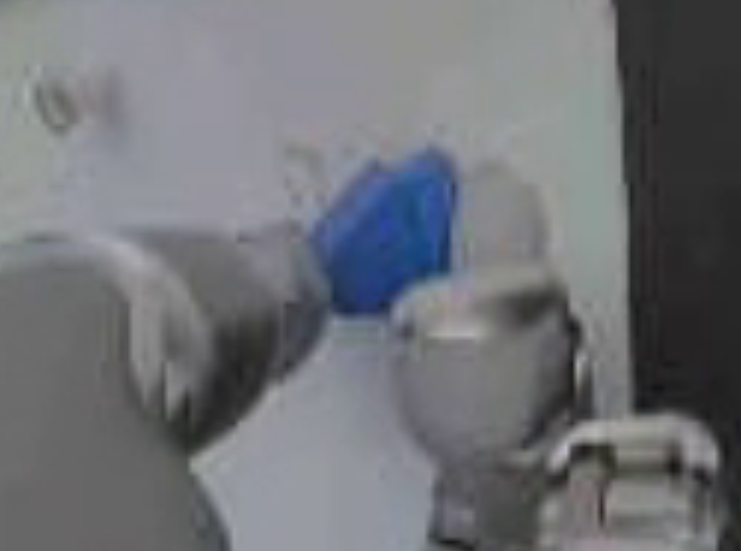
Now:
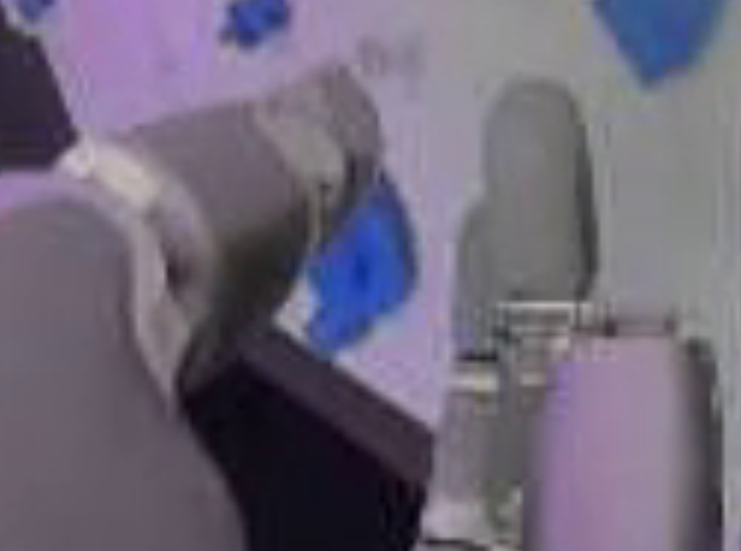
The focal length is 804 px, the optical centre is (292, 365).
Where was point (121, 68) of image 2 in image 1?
out of view
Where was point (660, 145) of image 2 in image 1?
[415, 81]
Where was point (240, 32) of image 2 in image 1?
out of view
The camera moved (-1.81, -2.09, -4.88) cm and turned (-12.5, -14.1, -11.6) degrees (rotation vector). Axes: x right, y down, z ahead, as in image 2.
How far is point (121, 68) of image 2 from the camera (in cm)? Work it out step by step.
Match in image 1: out of view, so can't triangulate
Depth ≈ 36.0 cm
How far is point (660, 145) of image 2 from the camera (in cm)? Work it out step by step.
Match in image 1: (415, 81)
Lens distortion: too large to triangulate
Depth ≈ 16.7 cm
